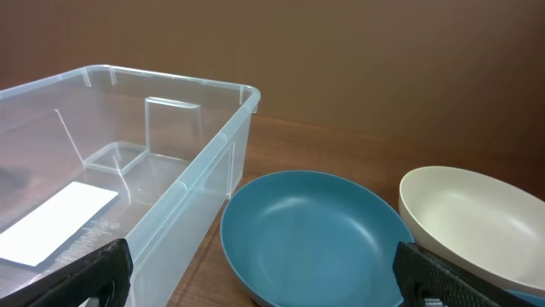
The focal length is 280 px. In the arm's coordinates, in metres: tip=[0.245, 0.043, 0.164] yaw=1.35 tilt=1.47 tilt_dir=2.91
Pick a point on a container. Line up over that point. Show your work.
Container: at (191, 184)
Going straight down, the gripper lands: below the image
Offset right in the image ≈ -0.053 m
Offset up in the image ≈ 0.094 m
Image right, in the arm's axes = (cos(yaw), sin(yaw)) = (cos(1.35), sin(1.35)) = (0.219, 0.976)
Image up, in the arm's axes = (-sin(yaw), cos(yaw)) = (-0.976, 0.219)
Move = offset right * image right + offset up * image up = -0.053 * (0.219, 0.976) + 0.094 * (-0.976, 0.219) = (-0.103, -0.031) m
Goal = tip + move = (0.245, 0.043) + (-0.103, -0.031) = (0.142, 0.012) m
Distance to move = sqrt((-0.103)^2 + (-0.031)^2) = 0.108 m
Already lined up (within 0.02 m)? 0.108 >= 0.02, so no
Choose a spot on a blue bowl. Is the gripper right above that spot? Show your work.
Blue bowl: at (316, 234)
Going straight down, the gripper lands: below the image
Offset right in the image ≈ 0.070 m
Offset up in the image ≈ 0.176 m
Image right, in the arm's axes = (cos(yaw), sin(yaw)) = (cos(1.35), sin(1.35)) = (0.219, 0.976)
Image up, in the arm's axes = (-sin(yaw), cos(yaw)) = (-0.976, 0.219)
Move = offset right * image right + offset up * image up = 0.070 * (0.219, 0.976) + 0.176 * (-0.976, 0.219) = (-0.156, 0.107) m
Goal = tip + move = (0.245, 0.043) + (-0.156, 0.107) = (0.089, 0.150) m
Distance to move = sqrt((-0.156)^2 + 0.107^2) = 0.189 m
Lined up (within 0.02 m)? 0.189 >= 0.02, so no
